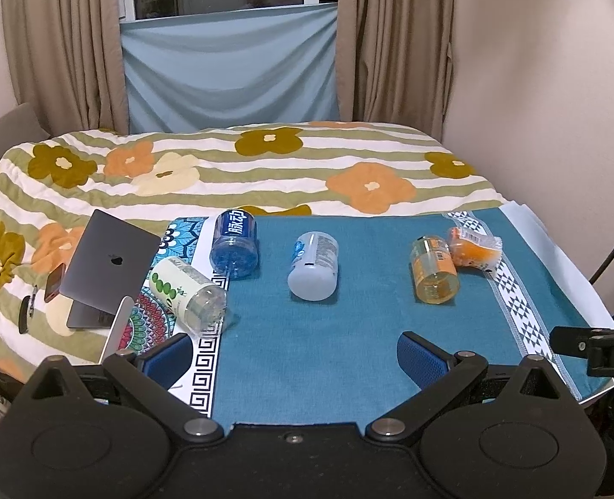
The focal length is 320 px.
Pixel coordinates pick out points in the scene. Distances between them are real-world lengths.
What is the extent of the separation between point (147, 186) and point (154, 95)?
0.76 m

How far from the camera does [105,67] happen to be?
44.29 inches

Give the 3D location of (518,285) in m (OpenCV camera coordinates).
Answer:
(0.341, 0.054, 0.426)

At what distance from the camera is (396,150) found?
1.18 meters

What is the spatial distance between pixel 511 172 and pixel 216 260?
3.785ft

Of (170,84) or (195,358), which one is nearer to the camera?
(195,358)

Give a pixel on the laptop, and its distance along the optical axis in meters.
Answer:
(107, 261), 0.622 meters

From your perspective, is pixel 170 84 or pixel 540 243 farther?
pixel 170 84

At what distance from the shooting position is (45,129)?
1.18 metres

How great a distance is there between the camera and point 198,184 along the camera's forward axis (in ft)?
3.19

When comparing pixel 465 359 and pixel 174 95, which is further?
pixel 174 95

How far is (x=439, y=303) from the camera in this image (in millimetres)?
399

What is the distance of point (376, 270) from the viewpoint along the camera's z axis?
452 millimetres

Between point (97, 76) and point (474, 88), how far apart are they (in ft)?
5.75

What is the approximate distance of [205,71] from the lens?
4.504 feet

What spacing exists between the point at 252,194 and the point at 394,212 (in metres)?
0.42

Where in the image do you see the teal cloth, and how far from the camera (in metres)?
[322, 350], 0.353 metres

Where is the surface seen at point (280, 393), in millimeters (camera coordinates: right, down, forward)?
(-28, 152, 312)

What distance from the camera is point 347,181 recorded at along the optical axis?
99.6 centimetres
